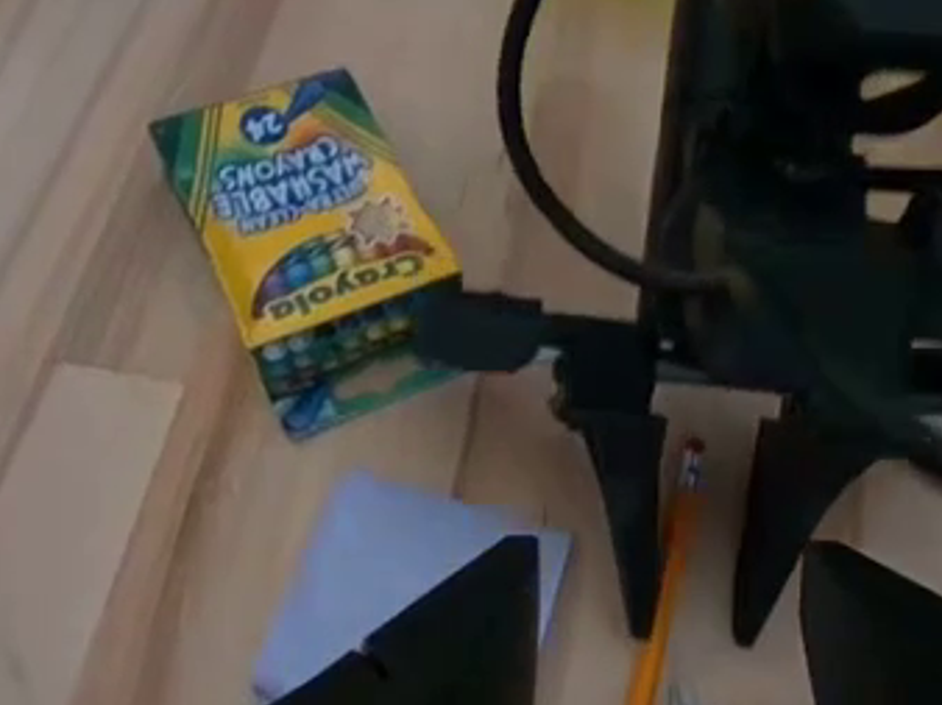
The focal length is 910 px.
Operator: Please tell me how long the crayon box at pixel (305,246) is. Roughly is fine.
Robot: 121mm
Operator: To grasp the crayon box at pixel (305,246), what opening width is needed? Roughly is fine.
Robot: 71mm
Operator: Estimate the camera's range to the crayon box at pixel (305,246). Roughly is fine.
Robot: 297mm
